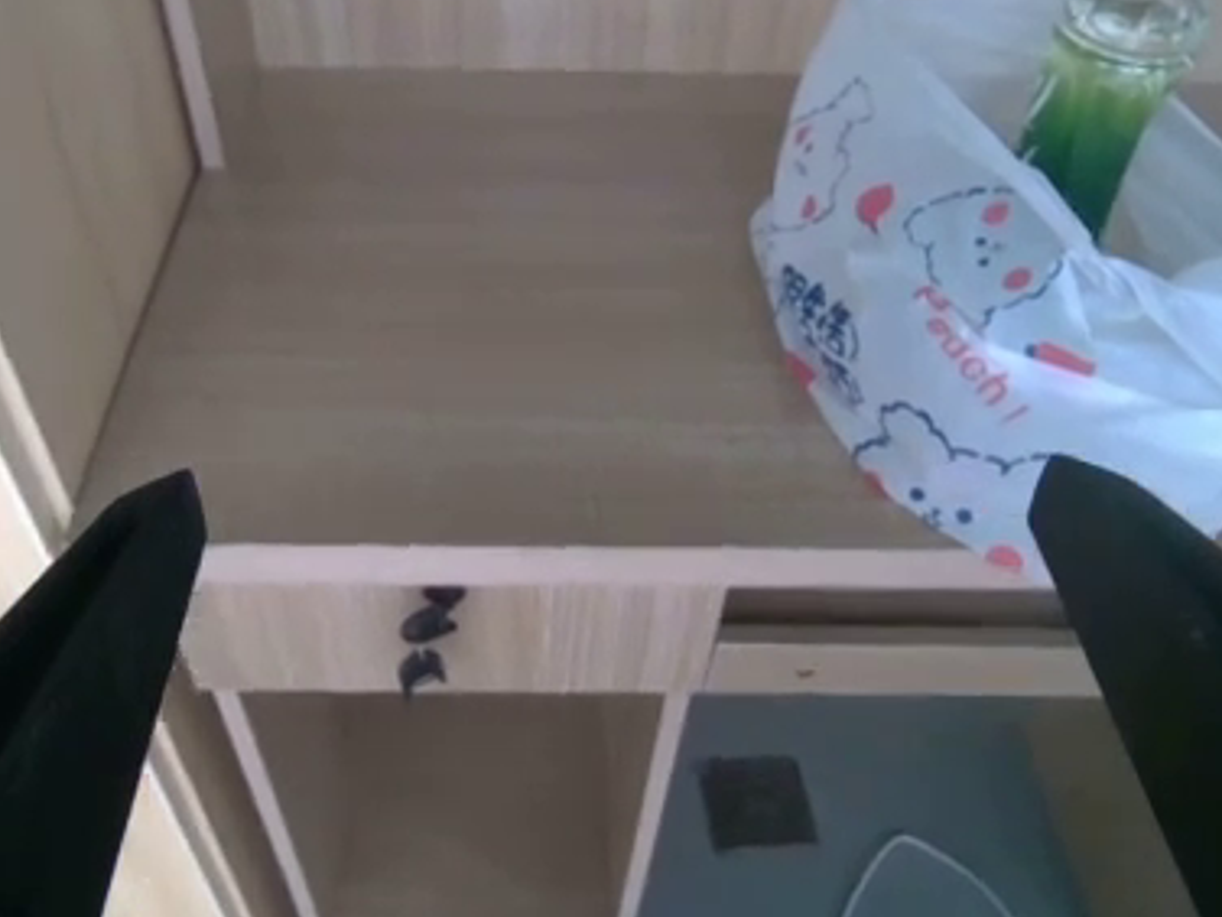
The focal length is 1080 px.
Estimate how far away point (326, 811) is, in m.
0.968
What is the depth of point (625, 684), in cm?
60.6
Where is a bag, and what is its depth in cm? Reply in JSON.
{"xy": [1002, 349], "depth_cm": 43.7}
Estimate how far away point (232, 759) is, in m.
0.786
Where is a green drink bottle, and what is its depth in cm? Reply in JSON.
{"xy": [1132, 34], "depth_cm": 48.6}
